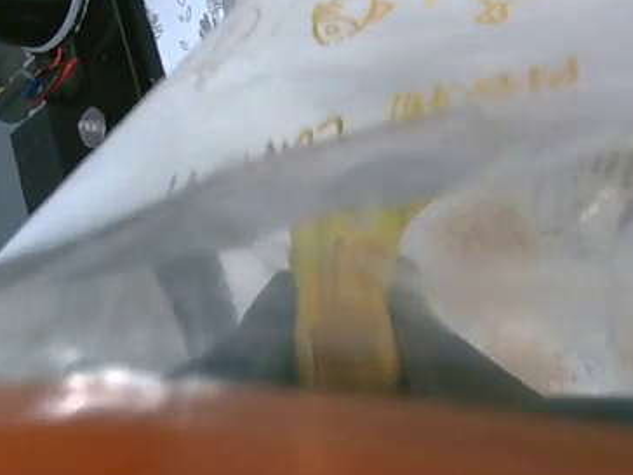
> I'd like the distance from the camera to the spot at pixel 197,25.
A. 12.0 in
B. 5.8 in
A
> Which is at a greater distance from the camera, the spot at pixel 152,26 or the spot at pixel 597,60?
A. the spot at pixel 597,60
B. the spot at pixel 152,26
B
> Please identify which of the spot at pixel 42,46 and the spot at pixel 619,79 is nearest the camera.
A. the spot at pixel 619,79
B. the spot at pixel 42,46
A
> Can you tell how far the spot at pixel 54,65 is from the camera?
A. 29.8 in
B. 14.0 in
B
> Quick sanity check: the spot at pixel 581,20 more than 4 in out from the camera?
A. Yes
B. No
A
